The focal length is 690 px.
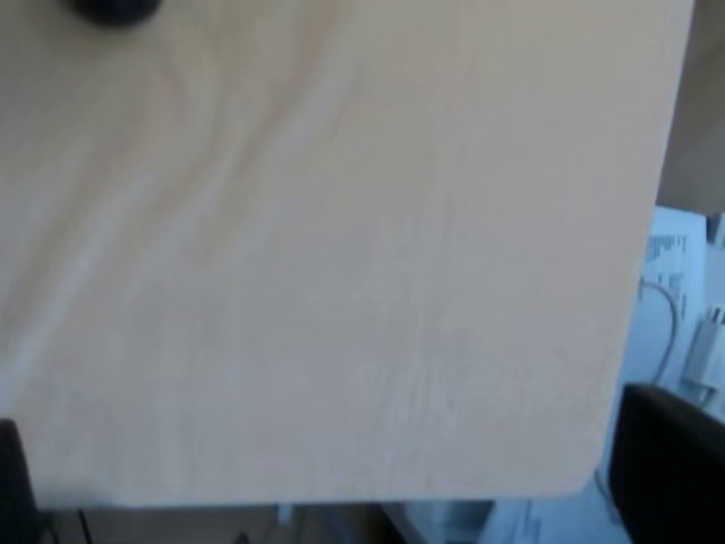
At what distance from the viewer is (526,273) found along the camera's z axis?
0.402 metres

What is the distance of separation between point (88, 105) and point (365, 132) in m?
0.129

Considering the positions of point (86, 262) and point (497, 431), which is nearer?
point (86, 262)

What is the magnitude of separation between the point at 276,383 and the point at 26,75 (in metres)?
0.183

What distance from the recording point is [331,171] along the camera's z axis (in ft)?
1.148

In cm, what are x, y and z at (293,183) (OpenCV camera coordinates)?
(-3.7, -5.1, 34.4)

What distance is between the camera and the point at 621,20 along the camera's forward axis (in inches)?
15.61

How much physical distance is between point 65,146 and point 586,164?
0.903ft

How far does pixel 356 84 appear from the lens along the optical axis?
0.348m

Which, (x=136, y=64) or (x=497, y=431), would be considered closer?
(x=136, y=64)

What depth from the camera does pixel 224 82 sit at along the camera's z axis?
32.7cm

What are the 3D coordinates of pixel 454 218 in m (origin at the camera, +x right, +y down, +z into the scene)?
(0.047, -0.037, 0.380)

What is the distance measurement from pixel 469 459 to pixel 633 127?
0.710ft

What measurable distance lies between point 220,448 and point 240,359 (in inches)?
1.85

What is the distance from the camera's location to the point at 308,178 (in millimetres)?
346

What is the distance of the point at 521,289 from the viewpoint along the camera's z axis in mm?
403

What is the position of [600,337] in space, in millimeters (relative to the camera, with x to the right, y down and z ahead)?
(141, 31, 424)

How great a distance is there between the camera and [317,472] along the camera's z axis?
378 millimetres

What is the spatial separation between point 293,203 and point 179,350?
9.2 cm

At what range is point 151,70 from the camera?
0.316 m
